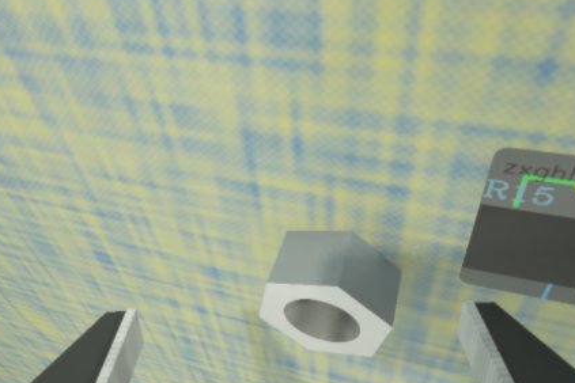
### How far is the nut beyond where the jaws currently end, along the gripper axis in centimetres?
1.7cm

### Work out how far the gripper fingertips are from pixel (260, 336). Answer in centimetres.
10.7cm

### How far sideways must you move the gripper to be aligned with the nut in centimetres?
right by 1.1cm

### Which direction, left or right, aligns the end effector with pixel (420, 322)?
right

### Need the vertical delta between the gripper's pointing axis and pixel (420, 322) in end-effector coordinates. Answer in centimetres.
down by 3.8cm

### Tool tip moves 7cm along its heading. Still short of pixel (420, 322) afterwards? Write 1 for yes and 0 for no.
0

